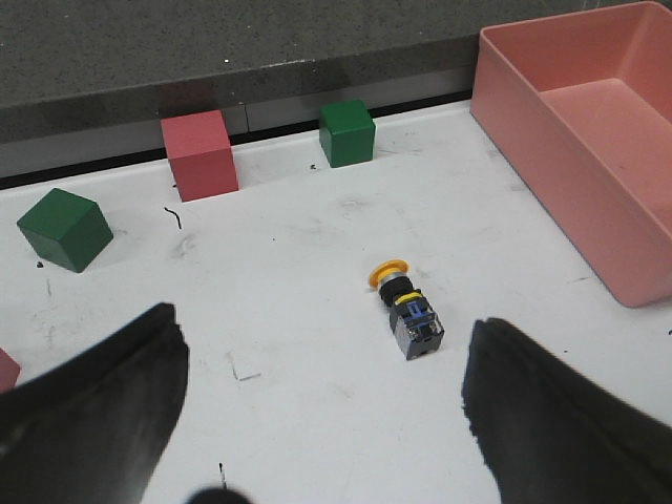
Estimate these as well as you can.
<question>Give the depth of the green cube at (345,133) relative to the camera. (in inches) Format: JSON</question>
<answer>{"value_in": 20.6}</answer>
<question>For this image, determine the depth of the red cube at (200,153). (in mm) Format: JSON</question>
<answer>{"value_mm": 480}</answer>
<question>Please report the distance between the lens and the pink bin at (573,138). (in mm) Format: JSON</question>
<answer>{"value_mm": 446}</answer>
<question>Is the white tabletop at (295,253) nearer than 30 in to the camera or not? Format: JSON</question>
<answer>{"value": true}</answer>
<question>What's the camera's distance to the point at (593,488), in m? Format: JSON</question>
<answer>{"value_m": 0.070}</answer>
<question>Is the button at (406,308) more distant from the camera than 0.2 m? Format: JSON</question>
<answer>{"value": true}</answer>
